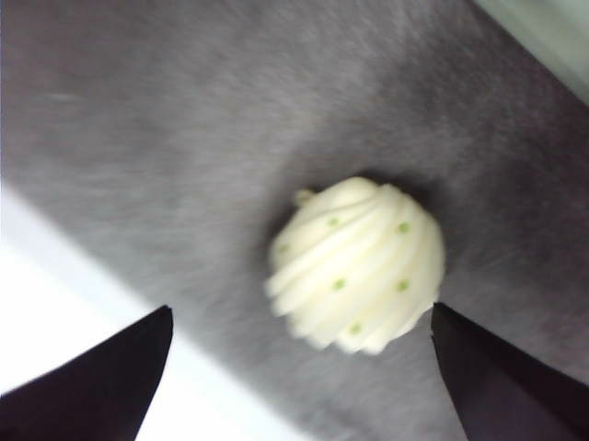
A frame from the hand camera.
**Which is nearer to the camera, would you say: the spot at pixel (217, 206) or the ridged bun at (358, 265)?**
the ridged bun at (358, 265)

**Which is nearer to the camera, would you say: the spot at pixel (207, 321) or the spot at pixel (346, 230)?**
the spot at pixel (346, 230)

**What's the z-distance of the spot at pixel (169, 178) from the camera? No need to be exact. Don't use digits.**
fifteen centimetres

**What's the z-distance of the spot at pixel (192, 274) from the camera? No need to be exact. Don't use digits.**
fifteen centimetres

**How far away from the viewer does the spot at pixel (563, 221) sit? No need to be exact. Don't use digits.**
fourteen centimetres

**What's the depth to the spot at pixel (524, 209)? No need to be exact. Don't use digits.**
fourteen centimetres

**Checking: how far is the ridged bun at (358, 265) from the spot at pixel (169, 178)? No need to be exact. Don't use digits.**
eight centimetres

